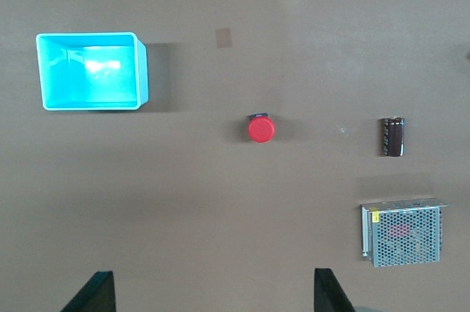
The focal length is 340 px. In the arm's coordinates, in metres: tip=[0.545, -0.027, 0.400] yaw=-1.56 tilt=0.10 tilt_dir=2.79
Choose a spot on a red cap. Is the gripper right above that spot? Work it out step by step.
Red cap: pixel (261, 126)
Where the gripper would land: (240, 142)
Error right in the image ≈ 0.033 m
Error up in the image ≈ 0.035 m
Image right, in the arm's axes = (cos(yaw), sin(yaw)) = (cos(-1.56), sin(-1.56)) = (0.011, -1.000)
Image up, in the arm's axes = (-sin(yaw), cos(yaw)) = (1.000, 0.011)
Move = error right * image right + error up * image up = 0.033 * (0.011, -1.000) + 0.035 * (1.000, 0.011) = (0.035, -0.033) m
Goal = tip + move = (0.545, -0.027) + (0.035, -0.033) = (0.580, -0.060) m
Distance to move = sqrt(0.035^2 + (-0.033)^2) = 0.048 m
Lined up (within 0.02 m)? 0.048 >= 0.02, so no
